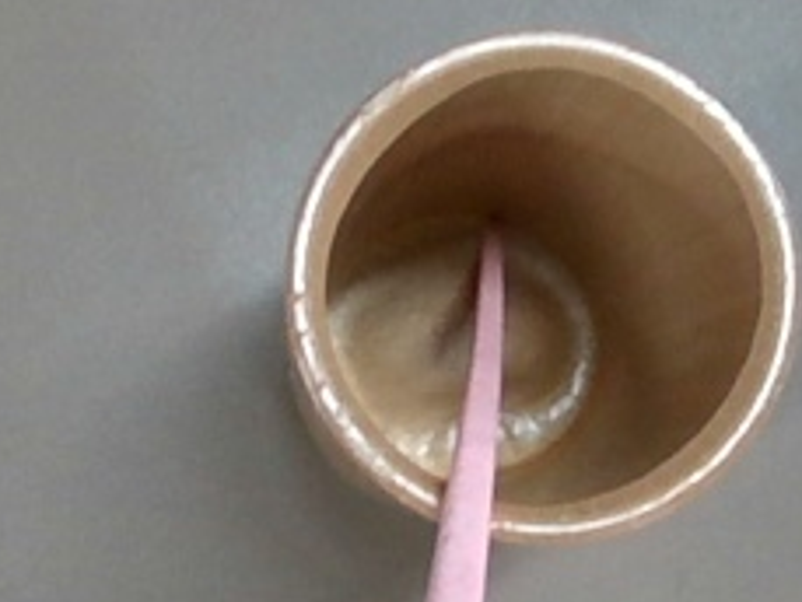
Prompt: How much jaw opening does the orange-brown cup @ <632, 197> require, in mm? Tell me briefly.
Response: 79mm wide.

